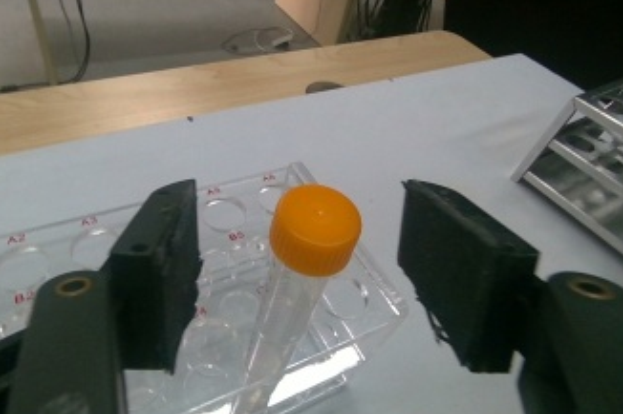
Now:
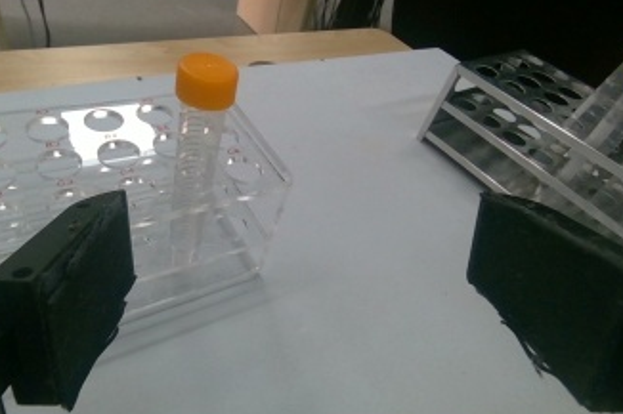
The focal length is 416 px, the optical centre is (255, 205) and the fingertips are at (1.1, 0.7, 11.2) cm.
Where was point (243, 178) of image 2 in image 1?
[343, 311]
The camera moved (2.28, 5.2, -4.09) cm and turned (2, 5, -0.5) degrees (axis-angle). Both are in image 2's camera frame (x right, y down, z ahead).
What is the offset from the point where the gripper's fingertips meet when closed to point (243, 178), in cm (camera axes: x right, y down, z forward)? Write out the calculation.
Match in image 1: (343, 311)
Lens distortion: small
Corrected for the turn = (343, 311) rotated by (-2, -5, 0.5) degrees = (305, 326)
Disparity in y = 326 - 178 = 148 px
Pixels from centre = 326 - 205 = 121 px
Depth = (focal length * move down - pixels from centre * move ahead) / disparity = (416 * 5.2 - 121 * (-4.09)) / 148 = (2163.2 - (-494.89)) / 148 = 2658.09 / 148 = 18.0 cm
Right of the camera = (x - centre x) * depth / focal length = (243 - 255) * 18.0 / 416 = -0.5 cm
Down from the camera = (y - centre y) * depth / focal length = (178 - 205) * 18.0 / 416 = -1.2 cm
From the fingertips = (right, down, depth) - fingertips = (-0.5, -1.2, 18.0) - (1.1, 0.7, 11.2) = (-1.6, -1.9, 6.8) cm
Is that point where the fingertips would close? no
